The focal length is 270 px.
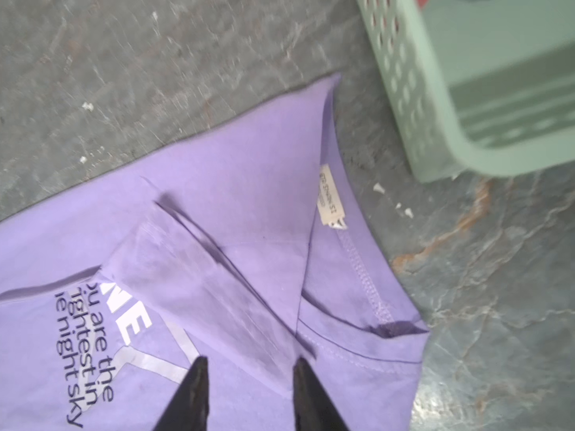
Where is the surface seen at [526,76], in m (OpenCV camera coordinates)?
(0.145, -0.080, 0.188)

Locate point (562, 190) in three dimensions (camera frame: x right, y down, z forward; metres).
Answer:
(0.159, -0.014, 0.182)

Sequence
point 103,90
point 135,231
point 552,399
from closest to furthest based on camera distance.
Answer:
point 552,399 → point 135,231 → point 103,90

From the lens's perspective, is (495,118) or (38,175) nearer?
(495,118)

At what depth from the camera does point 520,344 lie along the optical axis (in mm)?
178

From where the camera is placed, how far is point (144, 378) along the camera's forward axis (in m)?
0.21

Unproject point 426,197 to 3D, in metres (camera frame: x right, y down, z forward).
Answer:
(0.091, -0.011, 0.192)

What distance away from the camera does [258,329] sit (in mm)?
202

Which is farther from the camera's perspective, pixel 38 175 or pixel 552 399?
pixel 38 175

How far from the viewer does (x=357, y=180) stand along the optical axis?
0.658ft

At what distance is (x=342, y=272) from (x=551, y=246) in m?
0.12

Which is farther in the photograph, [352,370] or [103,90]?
[103,90]

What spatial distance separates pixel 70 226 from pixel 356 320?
0.28m

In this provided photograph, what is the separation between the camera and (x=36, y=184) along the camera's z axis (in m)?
0.25

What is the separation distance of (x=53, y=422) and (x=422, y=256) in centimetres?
35.4

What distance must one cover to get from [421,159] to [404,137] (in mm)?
26

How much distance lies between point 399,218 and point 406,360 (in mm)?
88

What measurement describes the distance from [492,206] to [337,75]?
0.434 ft

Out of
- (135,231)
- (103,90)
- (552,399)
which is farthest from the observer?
(103,90)

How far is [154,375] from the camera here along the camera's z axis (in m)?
0.21

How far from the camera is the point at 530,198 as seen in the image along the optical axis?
7.23 inches

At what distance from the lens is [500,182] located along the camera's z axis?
0.19 meters

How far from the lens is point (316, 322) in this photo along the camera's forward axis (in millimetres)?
196
